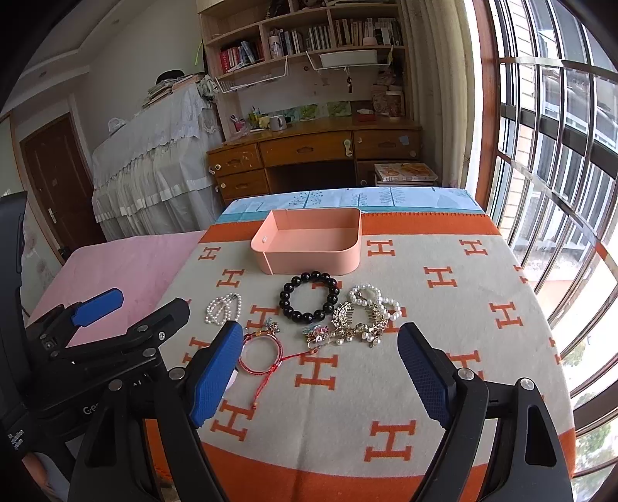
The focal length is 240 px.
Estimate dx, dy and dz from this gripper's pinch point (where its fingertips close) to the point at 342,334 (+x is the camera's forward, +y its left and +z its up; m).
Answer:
(0.153, -0.027, -0.048)

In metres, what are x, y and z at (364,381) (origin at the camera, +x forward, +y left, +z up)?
(0.235, -0.049, -0.127)

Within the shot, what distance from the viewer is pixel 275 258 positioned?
0.365 metres

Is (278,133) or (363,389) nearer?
(363,389)

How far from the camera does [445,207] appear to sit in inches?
18.46

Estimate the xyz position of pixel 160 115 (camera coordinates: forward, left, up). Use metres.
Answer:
(1.089, 1.082, 1.024)

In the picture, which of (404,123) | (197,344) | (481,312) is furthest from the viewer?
(404,123)

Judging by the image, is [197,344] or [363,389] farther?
[197,344]

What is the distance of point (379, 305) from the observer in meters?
0.305

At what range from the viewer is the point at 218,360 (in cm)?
8.6

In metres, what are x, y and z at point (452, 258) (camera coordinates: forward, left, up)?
(0.350, -0.220, 0.012)

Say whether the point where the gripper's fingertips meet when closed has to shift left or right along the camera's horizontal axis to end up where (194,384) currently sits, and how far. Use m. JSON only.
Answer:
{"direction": "left", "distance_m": 0.045}

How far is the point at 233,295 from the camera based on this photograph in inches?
14.38

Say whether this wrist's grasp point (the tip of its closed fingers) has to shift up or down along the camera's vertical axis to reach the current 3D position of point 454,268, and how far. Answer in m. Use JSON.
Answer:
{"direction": "up", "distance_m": 0.032}

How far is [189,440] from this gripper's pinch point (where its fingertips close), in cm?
9.3

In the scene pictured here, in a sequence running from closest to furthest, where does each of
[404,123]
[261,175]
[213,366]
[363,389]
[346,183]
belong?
1. [213,366]
2. [363,389]
3. [404,123]
4. [261,175]
5. [346,183]

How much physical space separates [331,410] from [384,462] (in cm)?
8.2

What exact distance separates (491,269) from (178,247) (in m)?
0.918

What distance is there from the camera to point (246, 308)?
342 millimetres

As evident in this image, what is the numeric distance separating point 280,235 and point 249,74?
1506mm

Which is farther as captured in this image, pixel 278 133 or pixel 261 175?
pixel 261 175

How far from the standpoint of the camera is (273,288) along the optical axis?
36.6 centimetres

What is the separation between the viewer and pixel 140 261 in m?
0.747

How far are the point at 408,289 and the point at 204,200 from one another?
1.411 meters

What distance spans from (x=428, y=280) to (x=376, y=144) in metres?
0.939

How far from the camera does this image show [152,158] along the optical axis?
1167 millimetres

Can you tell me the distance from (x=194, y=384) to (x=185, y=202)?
1552mm
